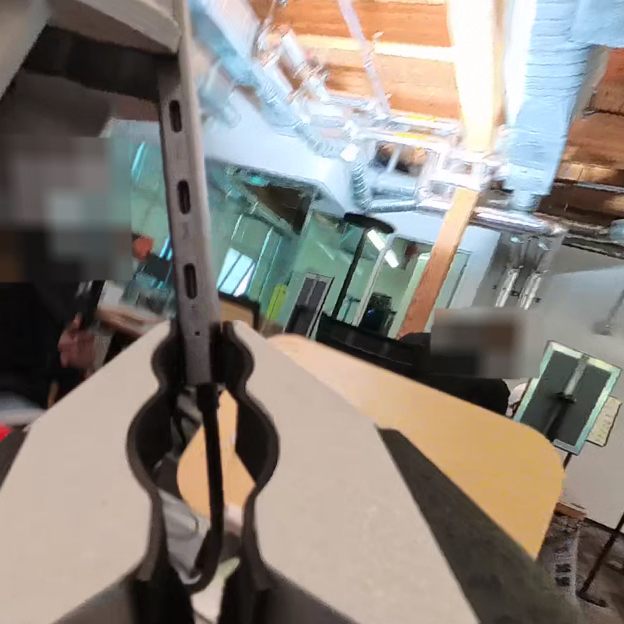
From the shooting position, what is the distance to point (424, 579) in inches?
2.73

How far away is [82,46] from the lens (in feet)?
0.504

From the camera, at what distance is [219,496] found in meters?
0.163

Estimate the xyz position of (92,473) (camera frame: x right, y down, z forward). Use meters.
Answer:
(-0.035, 0.026, 0.077)

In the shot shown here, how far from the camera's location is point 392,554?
72mm

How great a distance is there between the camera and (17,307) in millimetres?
1323

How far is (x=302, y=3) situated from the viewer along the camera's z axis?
15.678ft

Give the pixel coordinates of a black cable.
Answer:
(214, 469)

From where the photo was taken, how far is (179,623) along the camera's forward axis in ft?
1.511

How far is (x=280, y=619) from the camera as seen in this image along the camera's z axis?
0.066 m
